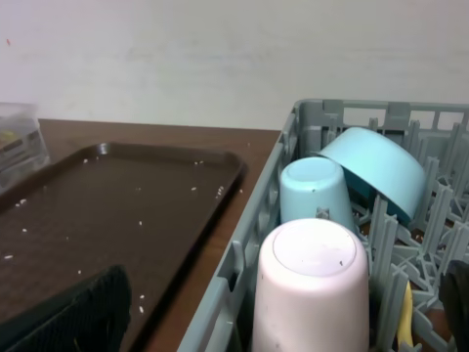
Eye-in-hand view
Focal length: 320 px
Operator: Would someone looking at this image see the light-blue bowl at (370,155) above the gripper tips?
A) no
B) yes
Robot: B
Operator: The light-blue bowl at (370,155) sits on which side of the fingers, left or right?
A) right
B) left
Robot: A
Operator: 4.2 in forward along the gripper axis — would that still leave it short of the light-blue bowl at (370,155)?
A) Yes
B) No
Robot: A
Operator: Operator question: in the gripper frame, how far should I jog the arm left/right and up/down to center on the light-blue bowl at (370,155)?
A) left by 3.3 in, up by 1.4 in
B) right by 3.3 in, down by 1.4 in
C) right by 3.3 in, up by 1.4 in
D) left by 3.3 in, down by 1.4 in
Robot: B
